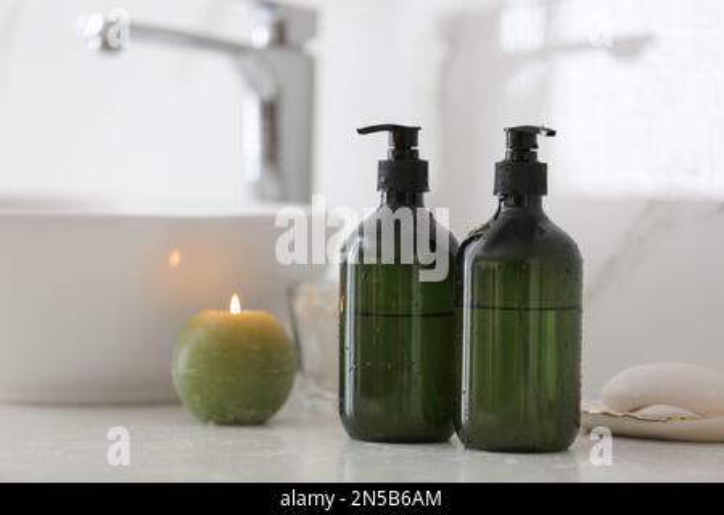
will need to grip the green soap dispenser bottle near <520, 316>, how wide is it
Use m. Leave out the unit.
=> 0.07
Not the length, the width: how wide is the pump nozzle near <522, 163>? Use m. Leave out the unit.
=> 0.04
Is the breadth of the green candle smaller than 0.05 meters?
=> nope
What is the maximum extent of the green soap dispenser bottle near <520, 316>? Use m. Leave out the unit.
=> 0.20
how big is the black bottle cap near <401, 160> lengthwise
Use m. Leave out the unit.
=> 0.04
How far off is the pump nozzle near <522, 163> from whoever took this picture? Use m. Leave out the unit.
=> 1.32
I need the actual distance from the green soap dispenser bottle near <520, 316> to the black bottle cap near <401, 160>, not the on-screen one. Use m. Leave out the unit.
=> 0.13
